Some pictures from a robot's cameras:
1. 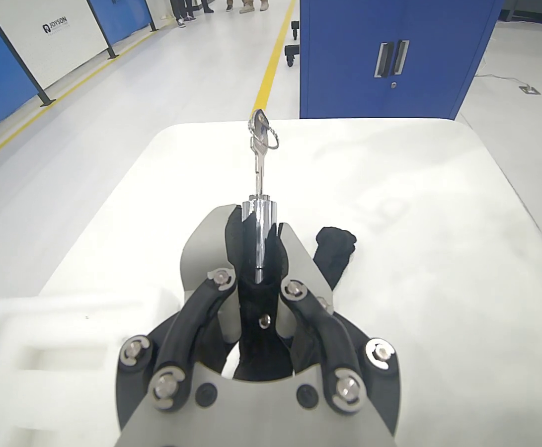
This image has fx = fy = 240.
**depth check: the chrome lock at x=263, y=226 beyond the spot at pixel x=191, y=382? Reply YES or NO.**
YES

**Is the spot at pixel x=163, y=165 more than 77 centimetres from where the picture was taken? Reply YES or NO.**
NO

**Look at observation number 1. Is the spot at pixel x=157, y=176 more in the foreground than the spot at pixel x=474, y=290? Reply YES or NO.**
NO

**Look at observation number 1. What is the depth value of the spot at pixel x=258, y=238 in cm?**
11.7

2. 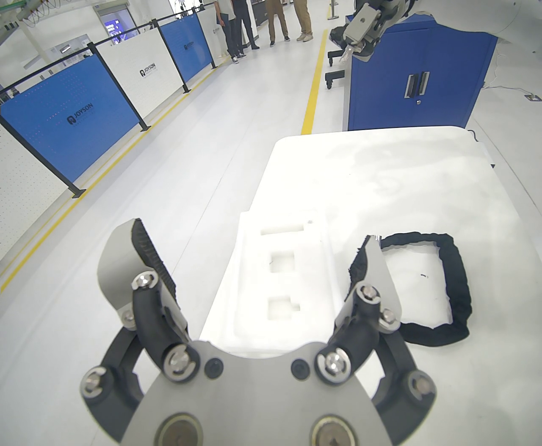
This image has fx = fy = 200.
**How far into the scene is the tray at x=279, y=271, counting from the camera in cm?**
40.1

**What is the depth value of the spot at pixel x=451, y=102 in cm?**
95.4

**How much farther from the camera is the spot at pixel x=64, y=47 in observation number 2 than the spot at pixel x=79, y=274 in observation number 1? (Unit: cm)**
259.9

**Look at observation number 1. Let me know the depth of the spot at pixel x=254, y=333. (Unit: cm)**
11.1

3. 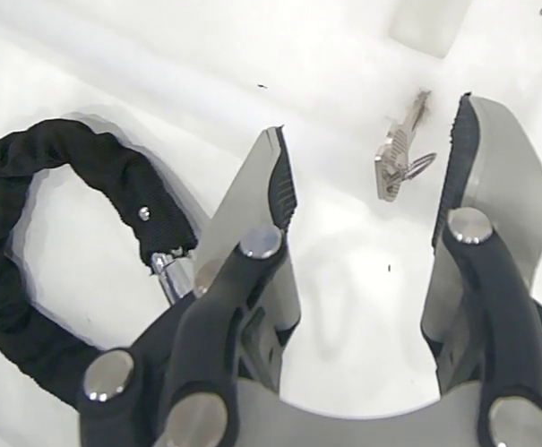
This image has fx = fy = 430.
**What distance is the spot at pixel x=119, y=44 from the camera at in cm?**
18.2

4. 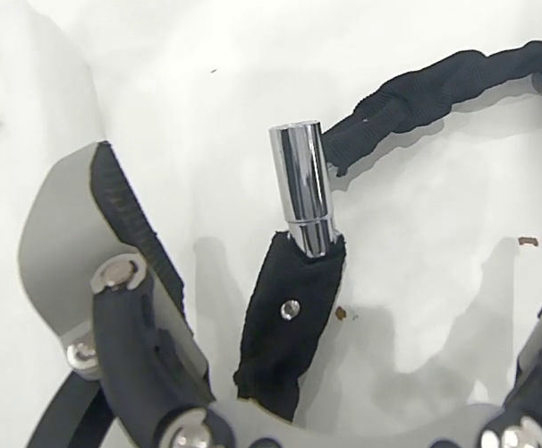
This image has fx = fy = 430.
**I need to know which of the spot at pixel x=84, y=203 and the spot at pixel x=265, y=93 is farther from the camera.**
spot at pixel x=265, y=93

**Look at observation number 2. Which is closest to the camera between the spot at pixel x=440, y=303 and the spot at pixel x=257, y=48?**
spot at pixel x=440, y=303

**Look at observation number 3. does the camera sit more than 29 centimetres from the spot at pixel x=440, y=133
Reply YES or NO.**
NO

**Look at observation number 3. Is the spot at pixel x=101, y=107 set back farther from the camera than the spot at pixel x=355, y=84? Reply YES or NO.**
YES

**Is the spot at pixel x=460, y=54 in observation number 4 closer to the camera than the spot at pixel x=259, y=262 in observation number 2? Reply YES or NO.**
YES

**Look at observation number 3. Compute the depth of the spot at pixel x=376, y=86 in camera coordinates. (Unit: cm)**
14.4

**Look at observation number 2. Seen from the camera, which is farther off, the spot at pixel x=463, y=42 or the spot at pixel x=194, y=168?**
spot at pixel x=194, y=168

